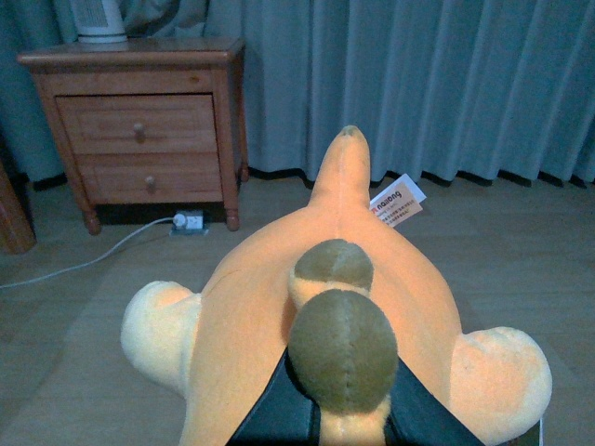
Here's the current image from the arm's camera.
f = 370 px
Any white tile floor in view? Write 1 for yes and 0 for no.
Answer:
0
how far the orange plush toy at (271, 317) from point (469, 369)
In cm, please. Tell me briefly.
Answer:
A string stretched from the orange plush toy at (271, 317) to point (469, 369) would measure 8.2 cm.
